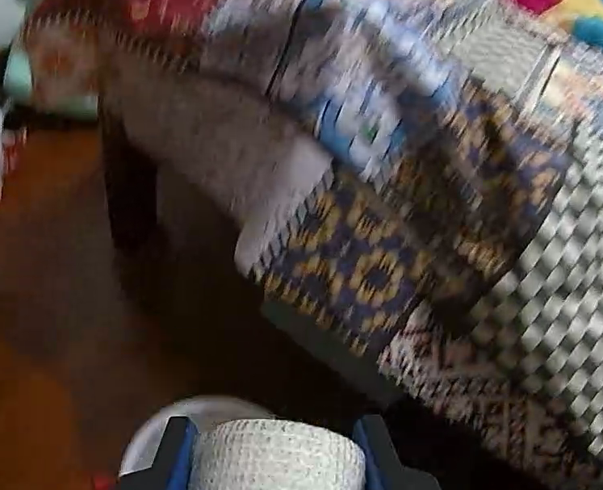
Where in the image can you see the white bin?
[196,433]

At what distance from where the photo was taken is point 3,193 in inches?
29.75

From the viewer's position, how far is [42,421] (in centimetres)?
56.2

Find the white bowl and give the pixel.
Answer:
(148, 441)

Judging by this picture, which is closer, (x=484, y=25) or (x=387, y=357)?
(x=387, y=357)

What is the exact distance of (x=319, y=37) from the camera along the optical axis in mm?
332

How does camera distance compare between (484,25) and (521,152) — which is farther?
(484,25)

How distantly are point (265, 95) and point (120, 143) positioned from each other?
25.4 centimetres

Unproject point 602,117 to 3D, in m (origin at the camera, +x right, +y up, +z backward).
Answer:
(0.305, 0.138, -0.427)

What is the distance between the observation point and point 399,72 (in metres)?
0.330

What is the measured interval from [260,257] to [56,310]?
1.522 feet

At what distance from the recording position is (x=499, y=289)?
0.342 m

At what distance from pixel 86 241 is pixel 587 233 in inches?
27.11

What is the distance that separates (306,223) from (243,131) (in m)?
0.102

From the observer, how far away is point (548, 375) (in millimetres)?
339

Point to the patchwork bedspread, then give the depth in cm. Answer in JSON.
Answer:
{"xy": [438, 126], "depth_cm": 33.7}

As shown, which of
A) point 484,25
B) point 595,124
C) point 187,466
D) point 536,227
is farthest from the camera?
point 484,25

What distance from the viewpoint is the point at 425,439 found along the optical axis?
666 millimetres

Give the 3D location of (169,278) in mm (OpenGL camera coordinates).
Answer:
(-200, -48, -736)

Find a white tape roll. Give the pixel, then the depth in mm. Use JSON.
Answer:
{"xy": [277, 487], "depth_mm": 83}

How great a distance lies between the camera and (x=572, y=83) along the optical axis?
45.5 cm
